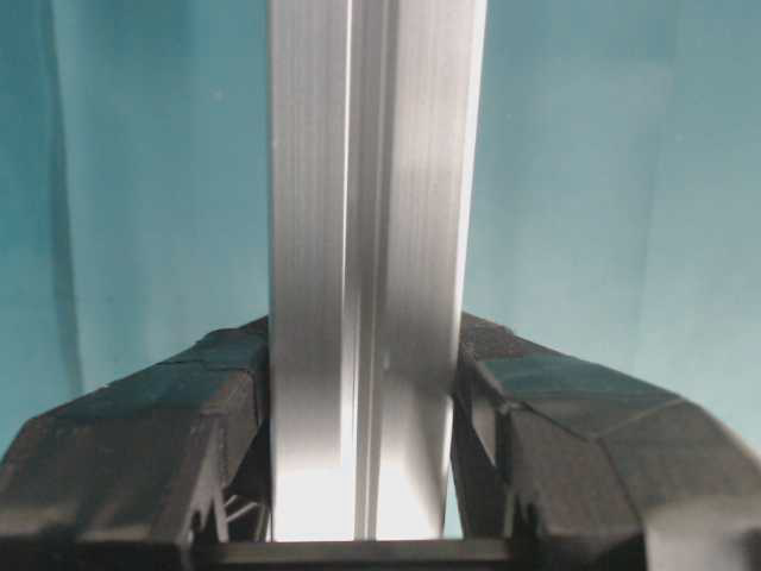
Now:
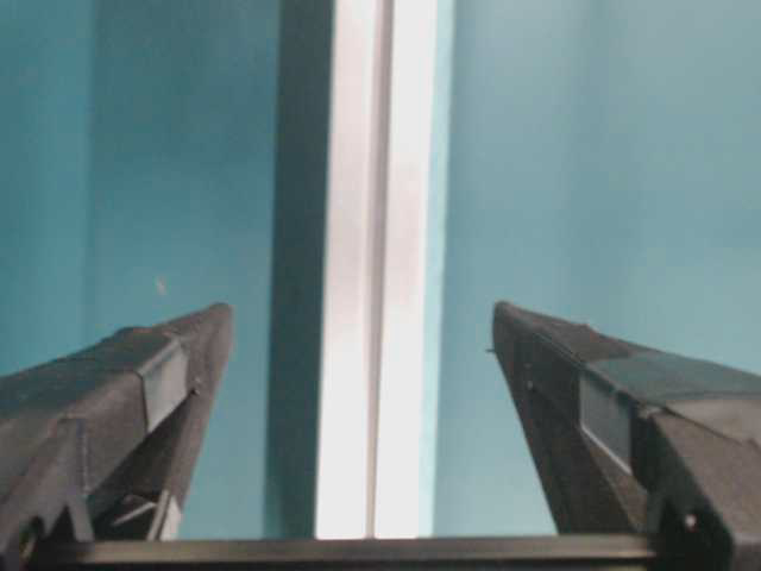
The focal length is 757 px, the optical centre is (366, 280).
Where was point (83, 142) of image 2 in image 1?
[168, 22]
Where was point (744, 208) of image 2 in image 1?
[633, 69]
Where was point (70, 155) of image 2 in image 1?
[159, 32]
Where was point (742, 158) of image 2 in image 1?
[636, 32]
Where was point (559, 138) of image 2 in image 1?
[506, 17]
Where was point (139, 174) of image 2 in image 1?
[209, 46]
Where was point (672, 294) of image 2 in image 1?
[577, 130]
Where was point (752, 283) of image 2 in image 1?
[632, 123]
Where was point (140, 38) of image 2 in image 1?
out of view
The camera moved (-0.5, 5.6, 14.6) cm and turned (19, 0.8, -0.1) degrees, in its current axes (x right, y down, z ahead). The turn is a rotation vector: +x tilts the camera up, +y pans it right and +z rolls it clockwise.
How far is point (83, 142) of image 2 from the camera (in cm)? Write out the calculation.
Match in image 1: (168, 22)
Lens distortion: small
Without the rotation = (168, 22) rotated by (-19, -0.8, 0.1) degrees = (168, 282)
Shift in y = 282 − 142 = 140 px
Pixels from centre = 282 − 280 = 2 px
Depth = (focal length × move down − pixels from centre × move ahead) / shift = (757 × 5.6 − 2 × 14.6) / 140 = (4239.2 − 29.2) / 140 = 4210 / 140 = 30.1 cm
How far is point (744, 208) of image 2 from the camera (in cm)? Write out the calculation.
Match in image 1: (633, 69)
Lens distortion: small
Without the rotation = (633, 69) rotated by (-19, -0.8, 0.1) degrees = (612, 326)
Shift in x = 612 − 744 = -132 px
Pixels from centre = 612 − 366 = 246 px
Depth = (focal length × move right − pixels from centre × move ahead) / shift = (757 × (-0.5) − 246 × 14.6) / (-132) = (-378.5 − 3591.6) / (-132) = -3970.1 / (-132) = 30.1 cm
